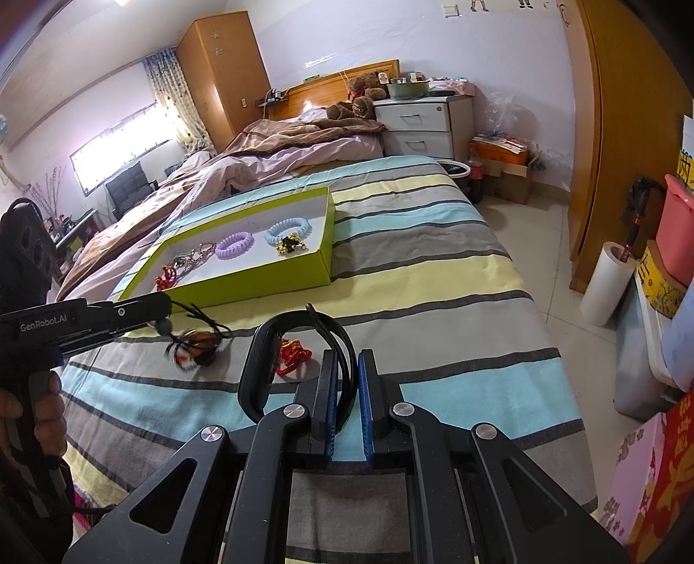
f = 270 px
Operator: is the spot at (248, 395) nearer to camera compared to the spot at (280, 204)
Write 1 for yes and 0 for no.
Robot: 1
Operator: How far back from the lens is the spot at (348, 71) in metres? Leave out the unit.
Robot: 1.386
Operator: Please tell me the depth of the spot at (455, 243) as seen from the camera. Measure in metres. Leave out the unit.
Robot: 0.221
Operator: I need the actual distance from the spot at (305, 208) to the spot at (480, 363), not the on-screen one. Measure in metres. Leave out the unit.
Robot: 0.272
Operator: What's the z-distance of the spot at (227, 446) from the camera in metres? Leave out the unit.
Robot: 0.062
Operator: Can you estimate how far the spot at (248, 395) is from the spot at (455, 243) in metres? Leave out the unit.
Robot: 0.203
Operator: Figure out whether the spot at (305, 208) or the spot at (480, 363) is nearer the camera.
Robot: spot at (480, 363)
